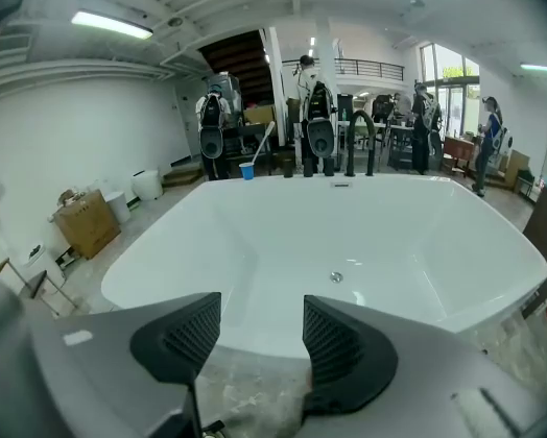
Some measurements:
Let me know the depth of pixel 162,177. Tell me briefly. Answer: The range from the camera to pixel 162,177 is 2.93 m.
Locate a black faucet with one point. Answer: 351,151
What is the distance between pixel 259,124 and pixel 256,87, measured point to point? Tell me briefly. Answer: The 3D distance between pixel 259,124 and pixel 256,87 comes to 2.05 m.
